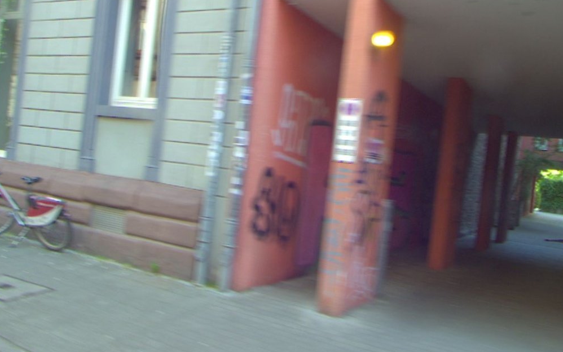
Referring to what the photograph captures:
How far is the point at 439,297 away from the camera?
274 inches

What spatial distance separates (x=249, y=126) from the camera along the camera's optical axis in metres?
5.98

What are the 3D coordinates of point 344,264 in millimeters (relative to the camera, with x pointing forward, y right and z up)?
(5425, 614, -828)

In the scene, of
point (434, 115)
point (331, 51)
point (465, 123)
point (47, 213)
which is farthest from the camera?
point (434, 115)

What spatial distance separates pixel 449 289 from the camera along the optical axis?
25.1ft

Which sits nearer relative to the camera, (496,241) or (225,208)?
(225,208)

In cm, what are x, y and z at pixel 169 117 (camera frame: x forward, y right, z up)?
(655, -133, 66)

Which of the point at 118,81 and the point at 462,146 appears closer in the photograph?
the point at 118,81

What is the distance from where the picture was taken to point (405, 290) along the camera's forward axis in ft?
23.4

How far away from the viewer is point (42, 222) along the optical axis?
680cm

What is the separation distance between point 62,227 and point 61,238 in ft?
0.48

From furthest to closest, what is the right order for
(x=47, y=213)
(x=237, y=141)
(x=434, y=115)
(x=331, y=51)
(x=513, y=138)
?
1. (x=513, y=138)
2. (x=434, y=115)
3. (x=331, y=51)
4. (x=47, y=213)
5. (x=237, y=141)

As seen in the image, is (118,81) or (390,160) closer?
(390,160)

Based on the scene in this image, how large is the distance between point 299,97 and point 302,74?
0.88ft

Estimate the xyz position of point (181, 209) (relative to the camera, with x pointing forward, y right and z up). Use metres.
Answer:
(6.26, -1.13, -0.36)

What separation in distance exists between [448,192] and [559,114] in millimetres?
4064

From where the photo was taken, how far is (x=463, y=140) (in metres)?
9.55

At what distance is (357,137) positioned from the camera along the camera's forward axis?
5.40 metres

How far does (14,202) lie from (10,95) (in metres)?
2.48

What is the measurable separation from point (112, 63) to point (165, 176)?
1850mm

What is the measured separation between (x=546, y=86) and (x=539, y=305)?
3.51 metres

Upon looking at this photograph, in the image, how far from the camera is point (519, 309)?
6.88 m

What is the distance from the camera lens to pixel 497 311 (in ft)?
21.9
